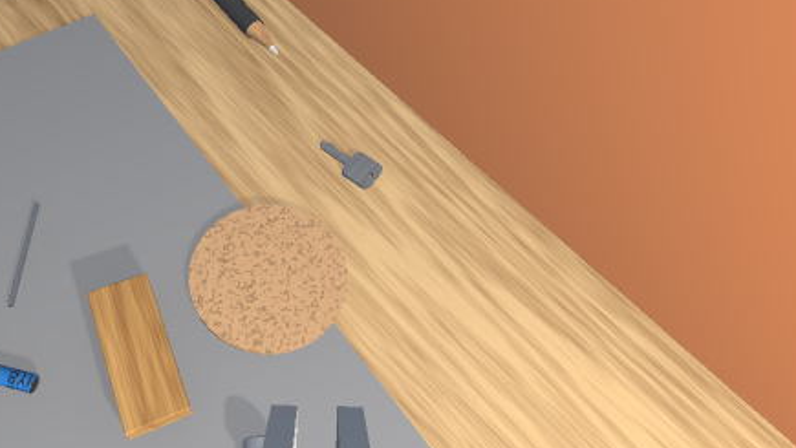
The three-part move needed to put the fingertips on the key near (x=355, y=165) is 3 cm right, 7 cm up and 27 cm forward.
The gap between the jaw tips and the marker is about 39 cm.
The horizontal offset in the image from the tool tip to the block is 10 cm left.
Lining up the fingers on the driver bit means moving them 18 cm left and 2 cm up.
